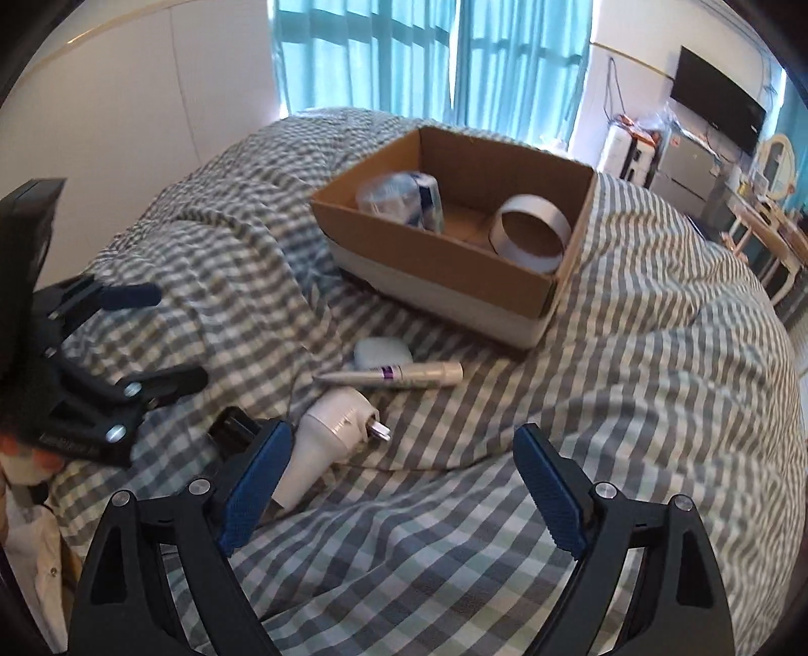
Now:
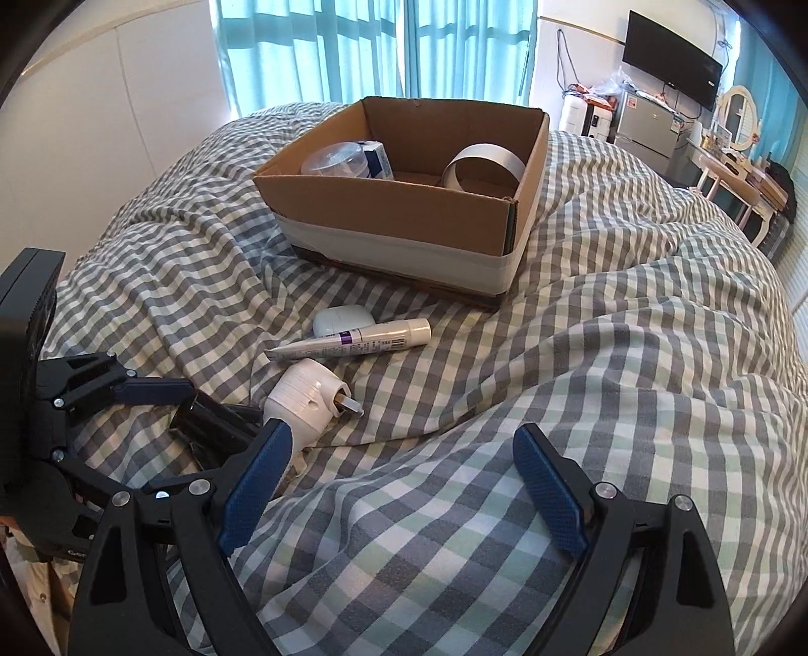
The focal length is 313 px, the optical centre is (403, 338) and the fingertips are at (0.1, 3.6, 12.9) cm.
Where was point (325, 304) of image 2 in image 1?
[367, 331]
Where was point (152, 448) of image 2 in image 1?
[190, 452]
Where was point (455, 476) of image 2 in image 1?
[474, 512]
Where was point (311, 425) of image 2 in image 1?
[344, 443]
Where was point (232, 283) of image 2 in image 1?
[278, 299]
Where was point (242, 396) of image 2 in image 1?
[282, 411]
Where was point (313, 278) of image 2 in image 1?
[357, 303]
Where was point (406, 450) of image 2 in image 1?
[428, 480]
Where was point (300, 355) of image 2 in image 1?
[343, 383]
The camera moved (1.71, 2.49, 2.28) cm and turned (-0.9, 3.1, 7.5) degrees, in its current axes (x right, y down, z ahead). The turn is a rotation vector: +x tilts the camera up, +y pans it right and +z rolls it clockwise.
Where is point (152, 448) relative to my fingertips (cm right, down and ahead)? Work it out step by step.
In image 1: (190, 452)
Lens distortion: too large to triangulate
Depth ≈ 14.0 cm
Right of the camera ≈ -15.9 cm
Down from the camera ≈ 7.0 cm
From the fingertips = (right, down, depth) − fingertips = (-15.9, 7.0, 14.0) − (0.1, 3.6, 12.9) = (-16.0, 3.4, 1.1) cm
Would the fingertips close on that exact spot? no
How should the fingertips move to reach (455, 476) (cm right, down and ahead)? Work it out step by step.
In image 1: (474, 512)
Lens distortion: too large to triangulate
Depth ≈ 11.4 cm
Right of the camera ≈ 2.1 cm
Down from the camera ≈ 5.5 cm
From the fingertips = (right, down, depth) − fingertips = (2.1, 5.5, 11.4) − (0.1, 3.6, 12.9) = (2.0, 1.9, -1.5) cm
Would the fingertips close on that exact spot? maybe
